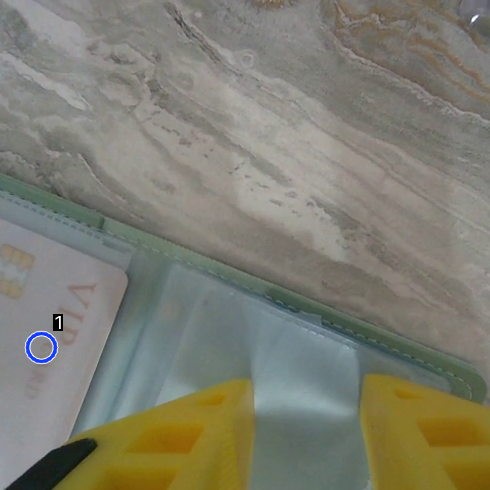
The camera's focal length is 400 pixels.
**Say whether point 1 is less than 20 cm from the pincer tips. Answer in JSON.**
{"result": true}

